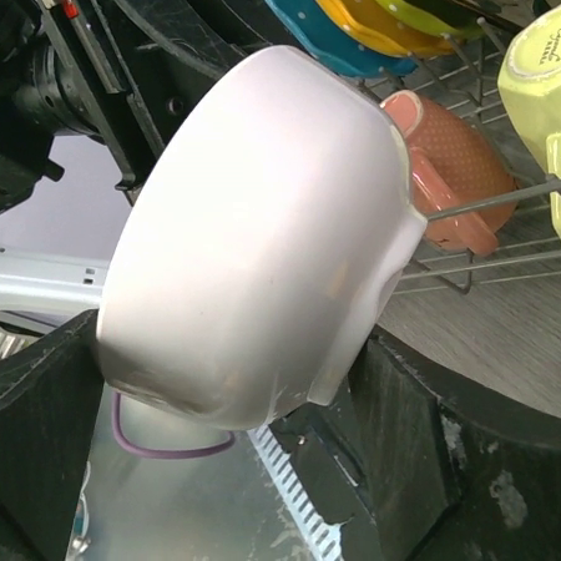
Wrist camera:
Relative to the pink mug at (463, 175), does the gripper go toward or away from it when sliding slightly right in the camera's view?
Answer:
toward
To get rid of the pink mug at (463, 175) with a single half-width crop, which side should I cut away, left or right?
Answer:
right
